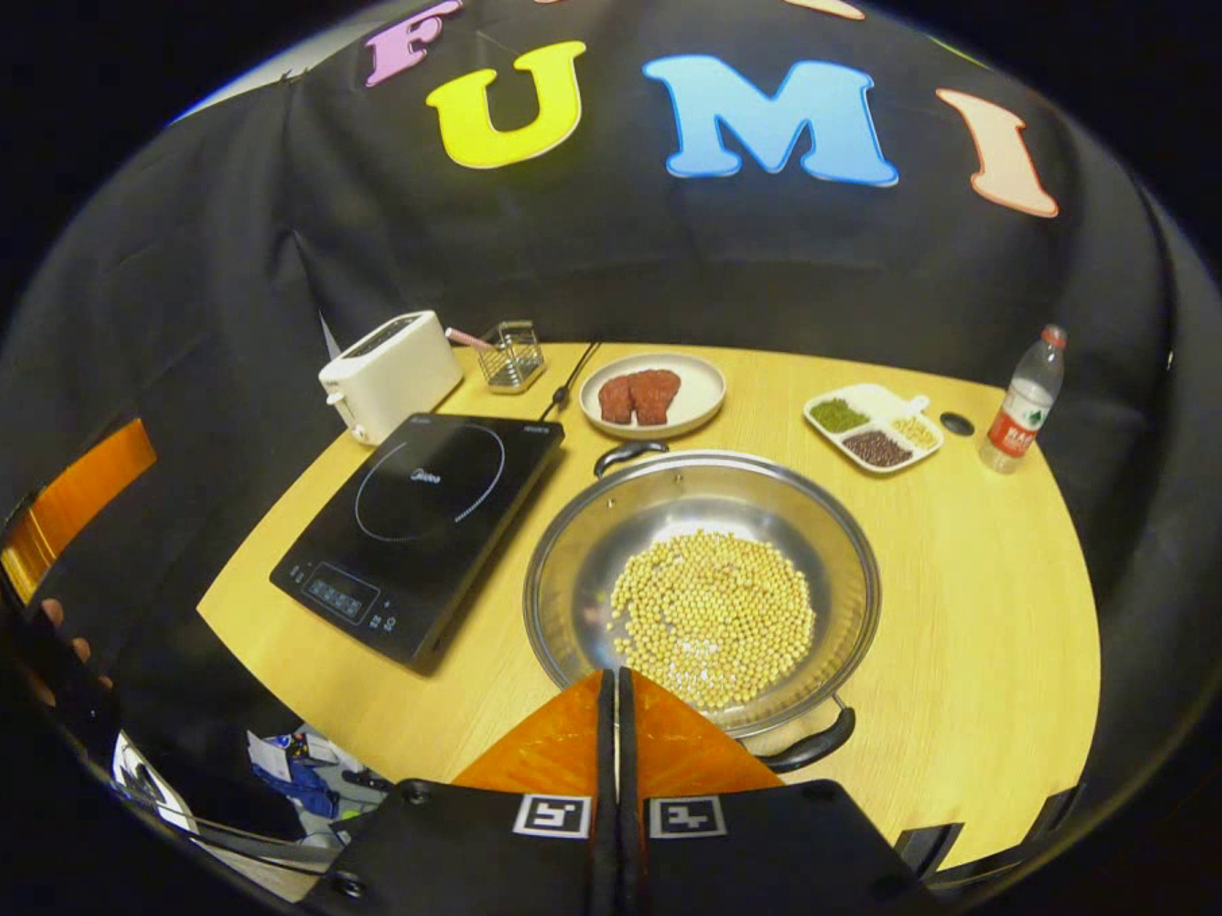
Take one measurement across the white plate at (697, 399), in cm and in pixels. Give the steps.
Physical size ~ 20.5 cm
Edge pixels: (579, 395), (723, 395)
Size in pixels = 723 - 579 = 144 px
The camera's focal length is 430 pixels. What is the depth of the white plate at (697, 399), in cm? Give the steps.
Distance from the camera = focal length * physical size / size in pixels = 430 * 20.5 / 144 = 61.2 cm
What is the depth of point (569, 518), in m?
0.37
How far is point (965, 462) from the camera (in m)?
0.43
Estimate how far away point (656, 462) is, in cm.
40.2
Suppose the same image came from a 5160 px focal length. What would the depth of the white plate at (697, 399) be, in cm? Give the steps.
Distance from the camera = focal length * physical size / size in pixels = 5160 * 20.5 / 144 = 734.6 cm
